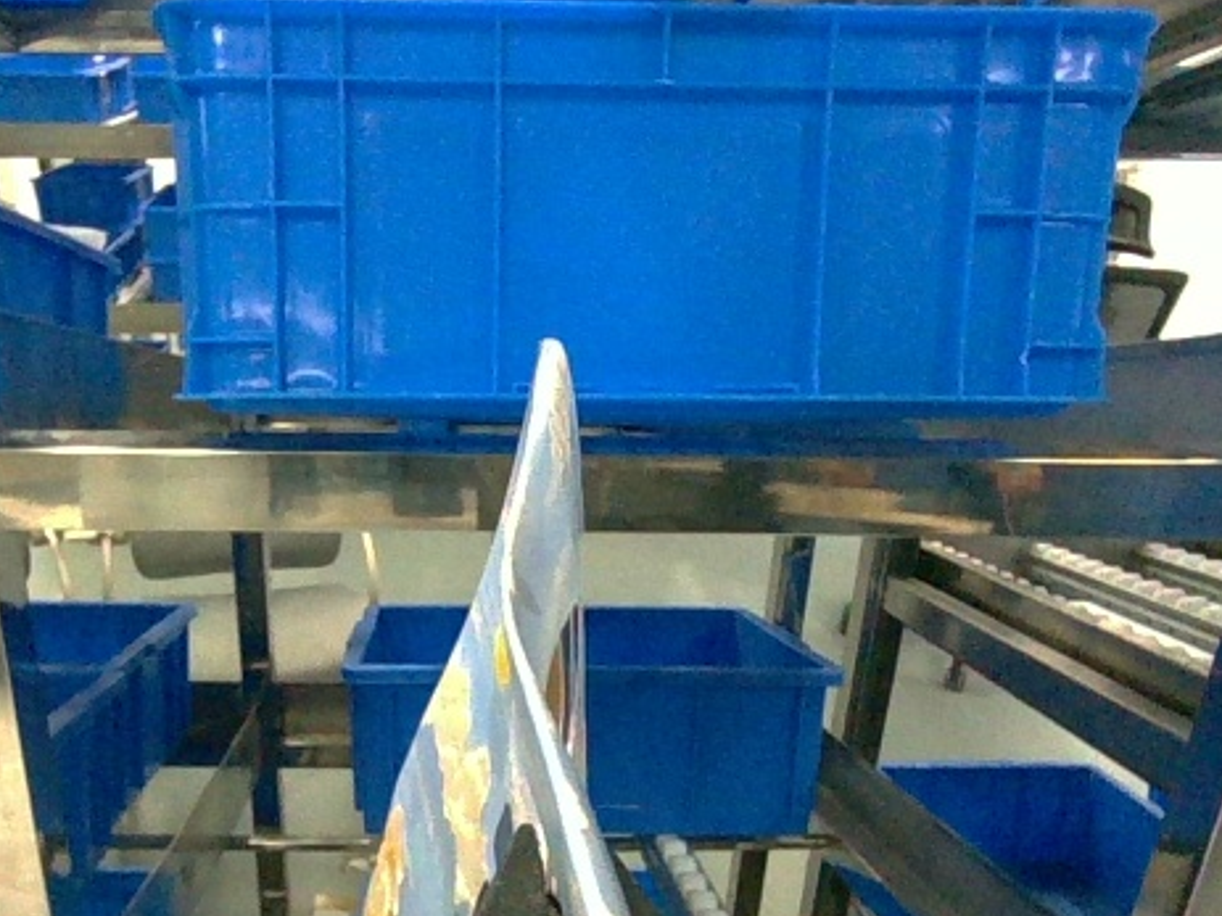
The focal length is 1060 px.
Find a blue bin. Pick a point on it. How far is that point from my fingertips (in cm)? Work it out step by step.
Where the fingertips would meet: at (555, 849), depth ~ 10.1 cm
Blue bin: at (766, 209), depth ~ 43.9 cm
Forward = object depth - fingertip depth = 43.9 - 10.1 = 33.8 cm
Right of the fingertips ~ 11.8 cm
Down from the fingertips ~ -18.9 cm
Distance = sqrt(forward**2 + right**2 + down**2) = sqrt(33.8**2 + 11.8**2 + (-18.9)**2) = 40.5 cm
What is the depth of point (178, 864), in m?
0.878
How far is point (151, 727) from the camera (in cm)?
112.3
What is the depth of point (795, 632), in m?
1.264
